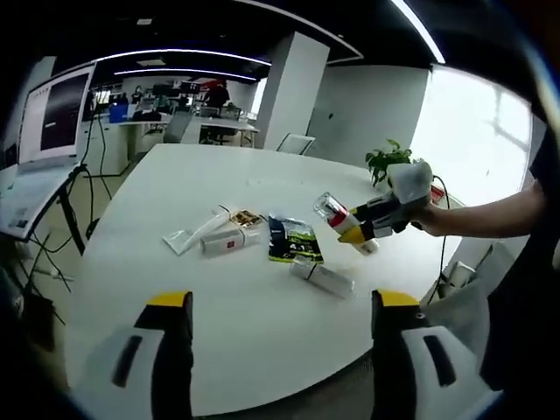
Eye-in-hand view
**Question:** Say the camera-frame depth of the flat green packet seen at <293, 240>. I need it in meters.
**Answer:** 0.418 m.

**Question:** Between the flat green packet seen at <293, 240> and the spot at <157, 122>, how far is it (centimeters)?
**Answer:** 243.1 cm.

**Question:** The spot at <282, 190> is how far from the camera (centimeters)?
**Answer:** 66.4 cm.

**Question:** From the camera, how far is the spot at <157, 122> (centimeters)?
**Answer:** 176.5 cm.

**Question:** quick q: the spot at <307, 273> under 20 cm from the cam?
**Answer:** No.

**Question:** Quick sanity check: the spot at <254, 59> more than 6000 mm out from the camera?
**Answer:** No.

